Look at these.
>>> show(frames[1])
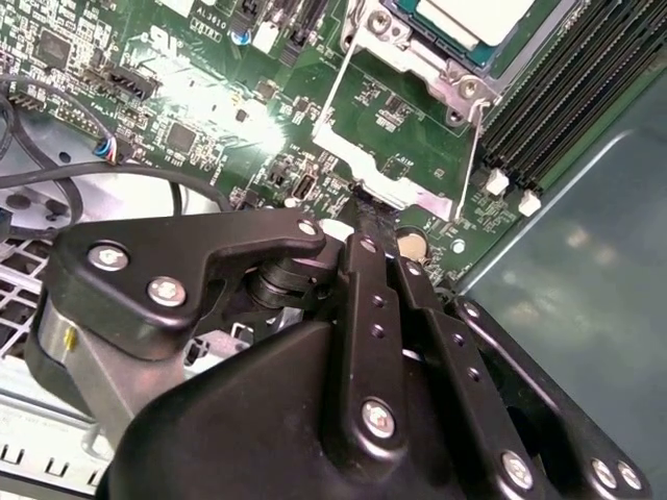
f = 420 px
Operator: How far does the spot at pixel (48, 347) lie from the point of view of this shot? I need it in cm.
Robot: 7.4
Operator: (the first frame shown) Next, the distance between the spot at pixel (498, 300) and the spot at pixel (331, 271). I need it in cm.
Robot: 12.0
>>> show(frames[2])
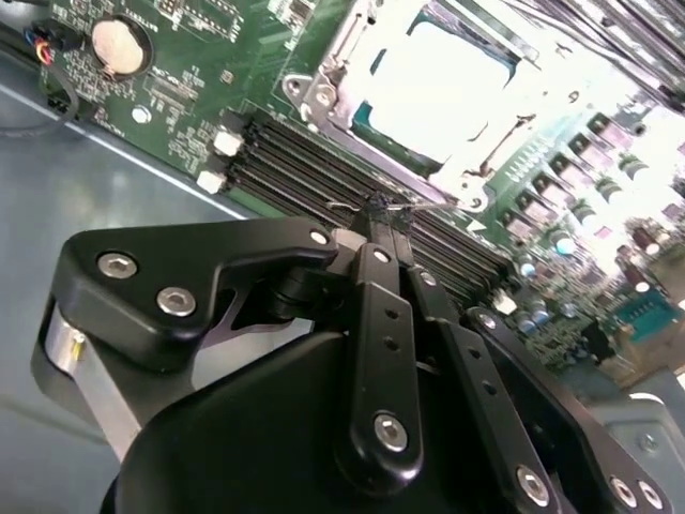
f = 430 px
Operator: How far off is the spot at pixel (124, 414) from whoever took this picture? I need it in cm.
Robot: 6.4
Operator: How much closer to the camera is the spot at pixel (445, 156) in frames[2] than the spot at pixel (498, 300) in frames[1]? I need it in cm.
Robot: 2.8
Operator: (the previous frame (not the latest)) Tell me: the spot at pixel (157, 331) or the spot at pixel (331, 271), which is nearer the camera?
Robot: spot at pixel (157, 331)
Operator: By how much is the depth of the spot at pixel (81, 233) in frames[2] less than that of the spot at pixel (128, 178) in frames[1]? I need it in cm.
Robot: 13.7
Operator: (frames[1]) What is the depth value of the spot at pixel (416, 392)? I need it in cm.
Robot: 8.4
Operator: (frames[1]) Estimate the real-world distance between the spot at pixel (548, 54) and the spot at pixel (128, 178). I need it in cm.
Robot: 20.5
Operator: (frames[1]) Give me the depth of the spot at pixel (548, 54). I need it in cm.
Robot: 16.9
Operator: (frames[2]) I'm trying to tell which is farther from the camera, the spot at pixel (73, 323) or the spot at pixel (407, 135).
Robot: spot at pixel (407, 135)
